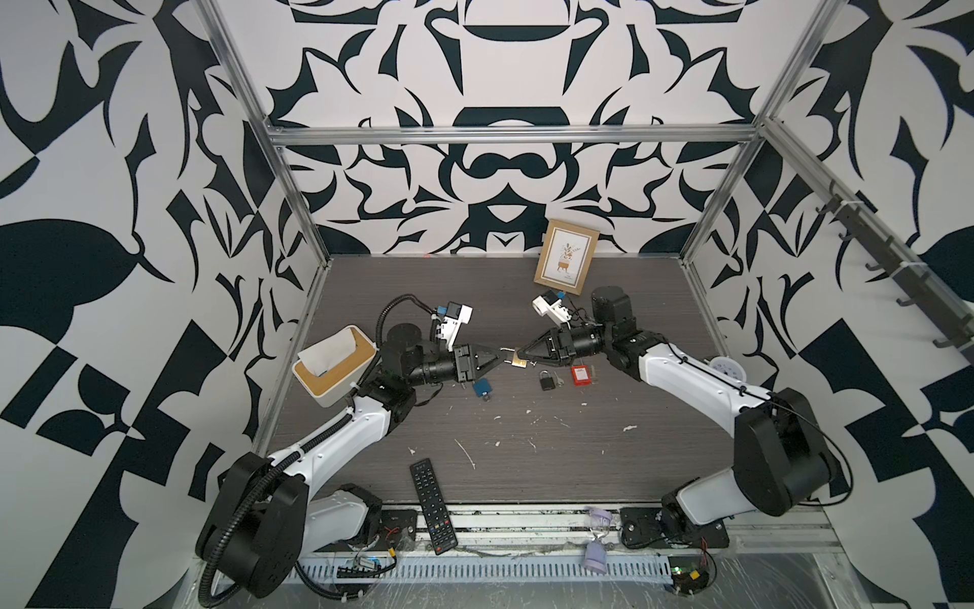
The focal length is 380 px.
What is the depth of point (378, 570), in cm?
70.9
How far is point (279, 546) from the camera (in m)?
0.41
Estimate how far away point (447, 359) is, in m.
0.69
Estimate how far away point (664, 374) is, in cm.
58.8
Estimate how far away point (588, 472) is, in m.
0.83
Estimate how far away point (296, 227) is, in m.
1.15
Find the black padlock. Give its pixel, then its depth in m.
(547, 381), 0.963 m
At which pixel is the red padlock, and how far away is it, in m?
(581, 375), 0.961 m
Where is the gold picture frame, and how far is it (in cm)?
(566, 255), 111.8 cm
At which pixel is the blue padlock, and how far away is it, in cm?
(482, 387), 95.2 cm
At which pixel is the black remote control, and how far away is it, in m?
(441, 531), 0.742 m
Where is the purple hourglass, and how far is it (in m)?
(594, 561), 0.699 m
